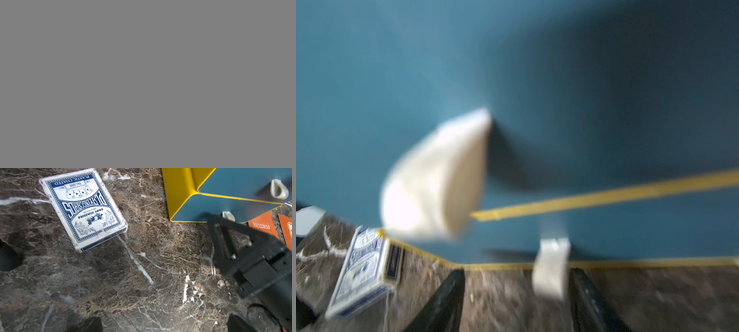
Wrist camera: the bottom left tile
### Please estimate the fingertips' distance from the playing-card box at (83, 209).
About 15.0 cm.

